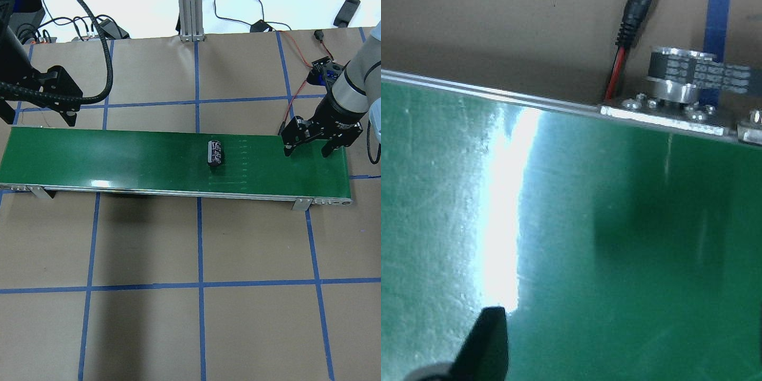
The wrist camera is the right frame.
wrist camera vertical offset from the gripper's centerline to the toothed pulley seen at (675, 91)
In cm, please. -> Nudge it 8.1 centimetres up.
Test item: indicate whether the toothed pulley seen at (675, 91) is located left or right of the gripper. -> Pretty sure it's right.
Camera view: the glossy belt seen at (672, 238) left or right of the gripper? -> Right.
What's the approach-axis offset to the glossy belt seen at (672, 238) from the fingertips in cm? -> The glossy belt seen at (672, 238): 0.8 centimetres.
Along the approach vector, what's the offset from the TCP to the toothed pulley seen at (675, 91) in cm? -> 3.0 centimetres or so.
